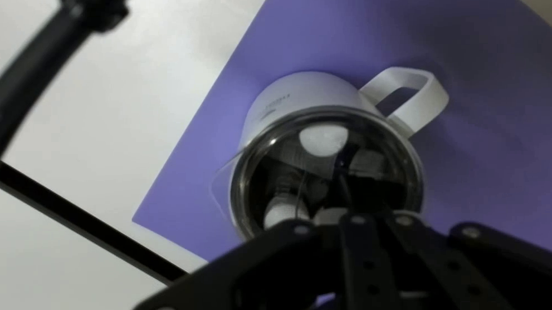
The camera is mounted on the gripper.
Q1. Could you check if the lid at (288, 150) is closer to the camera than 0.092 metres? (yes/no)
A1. No

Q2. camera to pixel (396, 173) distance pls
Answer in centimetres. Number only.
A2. 17.6

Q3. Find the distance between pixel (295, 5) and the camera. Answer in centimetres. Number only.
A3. 23.9

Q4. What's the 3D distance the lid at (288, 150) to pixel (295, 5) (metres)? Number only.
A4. 0.103

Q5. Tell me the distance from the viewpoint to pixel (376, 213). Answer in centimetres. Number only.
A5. 13.6

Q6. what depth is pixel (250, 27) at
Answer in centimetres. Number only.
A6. 24.3

